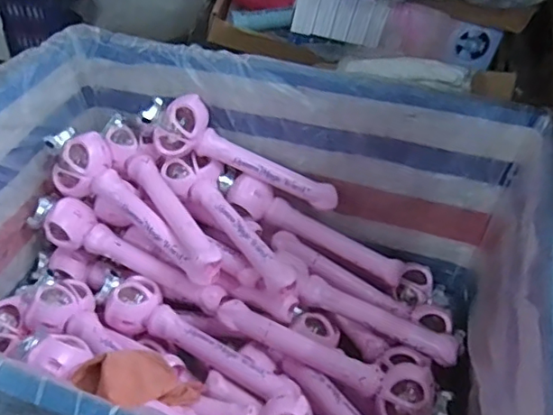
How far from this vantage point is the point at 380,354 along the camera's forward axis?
2.908 feet

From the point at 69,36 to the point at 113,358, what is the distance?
1.880ft

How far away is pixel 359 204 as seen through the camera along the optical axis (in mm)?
962

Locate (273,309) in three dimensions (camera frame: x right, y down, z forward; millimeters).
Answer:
(-5, 165, 870)

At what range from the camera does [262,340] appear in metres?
0.84

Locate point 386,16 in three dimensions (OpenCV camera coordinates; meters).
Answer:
(0.176, -0.307, 0.899)

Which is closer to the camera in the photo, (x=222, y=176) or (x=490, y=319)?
(x=490, y=319)

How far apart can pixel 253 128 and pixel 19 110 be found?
15.08 inches

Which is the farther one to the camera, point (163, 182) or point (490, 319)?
point (163, 182)

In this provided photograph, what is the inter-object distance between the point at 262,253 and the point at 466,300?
0.38 metres

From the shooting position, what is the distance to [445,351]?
0.87 metres

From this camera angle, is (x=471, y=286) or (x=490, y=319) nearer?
(x=490, y=319)

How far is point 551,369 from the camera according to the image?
0.49m

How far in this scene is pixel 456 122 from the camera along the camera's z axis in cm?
81.8

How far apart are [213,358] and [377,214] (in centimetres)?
37.8

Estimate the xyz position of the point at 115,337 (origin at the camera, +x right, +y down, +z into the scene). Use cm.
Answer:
(-24.1, 19.6, 79.8)

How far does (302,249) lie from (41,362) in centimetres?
46.5

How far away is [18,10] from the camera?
1941 mm

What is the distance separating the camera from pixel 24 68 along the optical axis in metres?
0.84

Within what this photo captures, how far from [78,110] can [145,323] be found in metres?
0.42

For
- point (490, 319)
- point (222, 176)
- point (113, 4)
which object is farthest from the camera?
point (113, 4)

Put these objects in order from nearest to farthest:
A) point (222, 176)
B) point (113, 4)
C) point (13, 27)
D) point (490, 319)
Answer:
point (490, 319)
point (222, 176)
point (113, 4)
point (13, 27)

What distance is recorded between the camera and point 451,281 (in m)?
0.99
